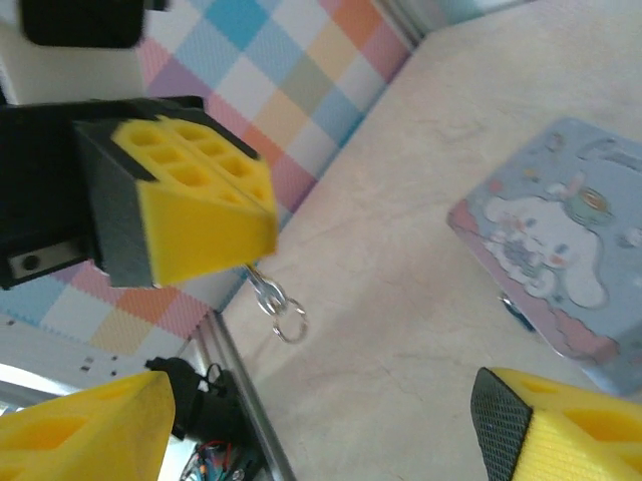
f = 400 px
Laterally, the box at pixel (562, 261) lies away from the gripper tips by 16.0 centimeters to the right.
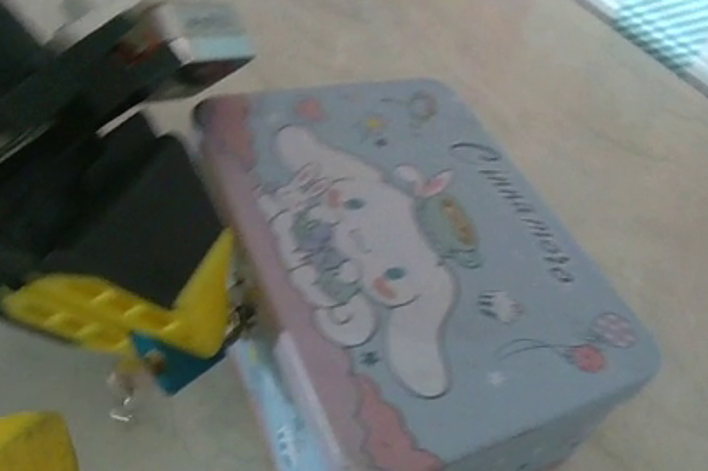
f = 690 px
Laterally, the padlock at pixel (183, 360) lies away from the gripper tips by 6.9 centimeters to the left.
